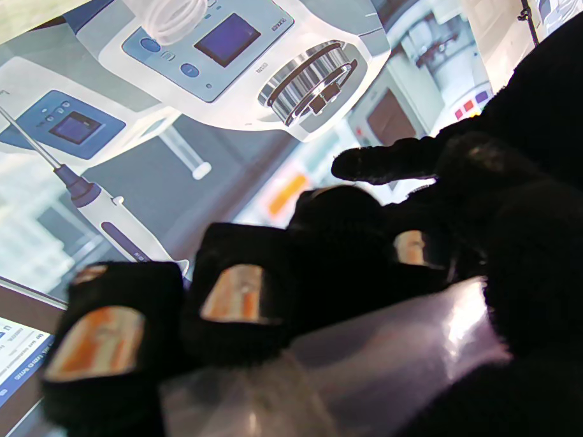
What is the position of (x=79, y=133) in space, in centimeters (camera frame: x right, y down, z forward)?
(-31.5, -12.6, 52.7)

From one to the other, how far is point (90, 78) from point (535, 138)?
0.594m

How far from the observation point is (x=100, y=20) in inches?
21.86

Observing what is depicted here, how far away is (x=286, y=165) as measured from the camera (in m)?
0.742

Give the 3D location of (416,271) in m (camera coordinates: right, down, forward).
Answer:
(0.027, 0.011, 0.074)

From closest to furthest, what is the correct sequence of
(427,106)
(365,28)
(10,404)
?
(10,404) < (365,28) < (427,106)

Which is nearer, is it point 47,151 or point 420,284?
point 420,284

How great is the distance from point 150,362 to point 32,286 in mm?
549

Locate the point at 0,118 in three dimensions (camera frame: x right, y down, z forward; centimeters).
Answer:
(-38.9, -13.4, 47.6)

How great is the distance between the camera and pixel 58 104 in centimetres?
51.4

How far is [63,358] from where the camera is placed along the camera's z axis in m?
0.059

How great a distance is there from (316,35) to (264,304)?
90.7cm

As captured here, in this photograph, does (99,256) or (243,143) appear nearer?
(99,256)

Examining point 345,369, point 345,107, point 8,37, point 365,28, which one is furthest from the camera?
point 365,28

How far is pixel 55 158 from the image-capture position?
0.508 m

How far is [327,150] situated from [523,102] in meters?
0.664

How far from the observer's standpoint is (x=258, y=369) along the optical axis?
64mm

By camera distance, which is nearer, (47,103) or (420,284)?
(420,284)

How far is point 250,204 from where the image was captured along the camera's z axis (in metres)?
0.682

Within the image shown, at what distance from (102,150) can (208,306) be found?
563 millimetres

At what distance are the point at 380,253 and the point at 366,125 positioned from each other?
90.2cm

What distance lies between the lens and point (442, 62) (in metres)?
1.169

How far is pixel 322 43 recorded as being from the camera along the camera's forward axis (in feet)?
2.792
